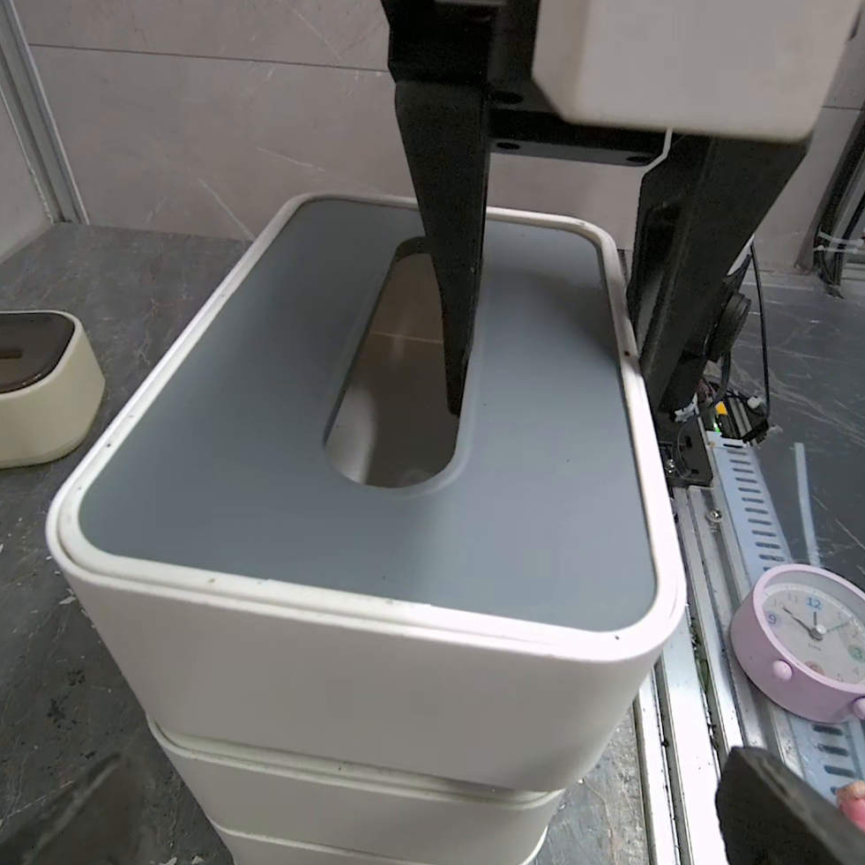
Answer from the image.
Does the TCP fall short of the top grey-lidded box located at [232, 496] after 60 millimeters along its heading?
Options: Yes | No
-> No
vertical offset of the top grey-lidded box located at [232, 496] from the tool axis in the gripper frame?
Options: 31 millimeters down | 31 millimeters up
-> 31 millimeters up
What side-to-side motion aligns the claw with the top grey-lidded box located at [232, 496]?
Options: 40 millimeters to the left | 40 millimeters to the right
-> 40 millimeters to the left
